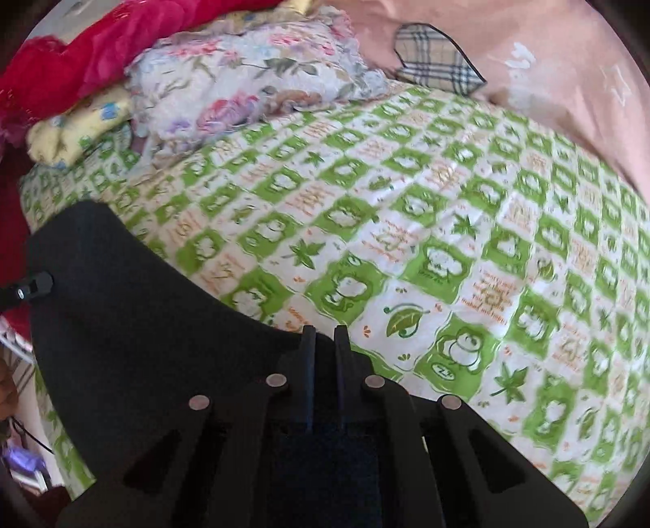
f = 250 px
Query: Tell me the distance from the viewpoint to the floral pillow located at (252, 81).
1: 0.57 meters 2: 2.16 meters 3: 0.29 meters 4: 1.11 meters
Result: 3
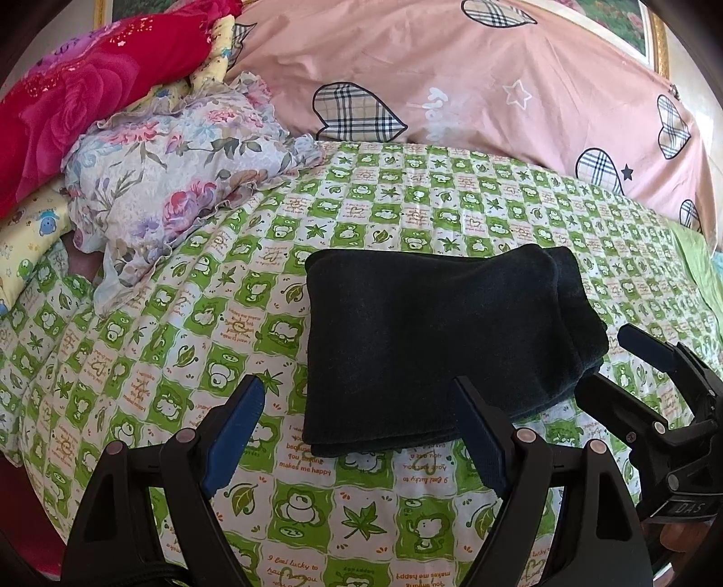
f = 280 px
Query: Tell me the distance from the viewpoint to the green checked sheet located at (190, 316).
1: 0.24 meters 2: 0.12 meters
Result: 1
